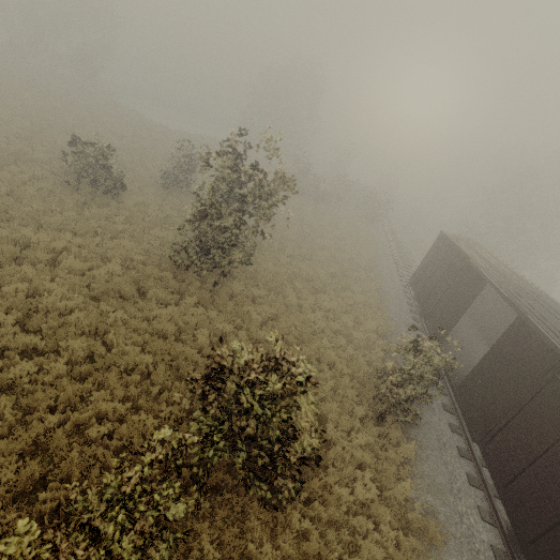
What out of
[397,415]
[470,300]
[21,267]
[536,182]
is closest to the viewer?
[21,267]

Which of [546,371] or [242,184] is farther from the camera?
[242,184]

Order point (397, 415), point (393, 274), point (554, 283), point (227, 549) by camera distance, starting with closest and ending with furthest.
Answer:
point (227, 549)
point (397, 415)
point (393, 274)
point (554, 283)

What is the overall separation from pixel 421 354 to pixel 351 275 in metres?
12.3

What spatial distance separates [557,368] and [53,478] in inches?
463

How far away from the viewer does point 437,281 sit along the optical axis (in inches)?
710

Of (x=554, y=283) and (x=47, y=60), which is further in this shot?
(x=47, y=60)

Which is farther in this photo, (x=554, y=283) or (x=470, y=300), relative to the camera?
(x=554, y=283)

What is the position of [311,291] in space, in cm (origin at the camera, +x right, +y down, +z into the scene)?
(169, 64, 1899)

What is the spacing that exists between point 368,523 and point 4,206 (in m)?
17.3

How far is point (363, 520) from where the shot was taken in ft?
27.4

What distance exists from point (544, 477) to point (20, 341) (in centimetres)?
1311

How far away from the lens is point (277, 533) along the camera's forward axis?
301 inches

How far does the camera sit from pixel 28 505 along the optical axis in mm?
6288

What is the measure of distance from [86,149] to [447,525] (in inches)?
823

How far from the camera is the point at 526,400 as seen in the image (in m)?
9.29

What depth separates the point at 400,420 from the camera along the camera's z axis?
36.6 ft

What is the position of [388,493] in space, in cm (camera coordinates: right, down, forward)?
(297, 588, 955)

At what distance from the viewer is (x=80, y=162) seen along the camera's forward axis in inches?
670

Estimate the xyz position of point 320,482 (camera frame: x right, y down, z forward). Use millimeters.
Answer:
(1006, 5054, 8600)
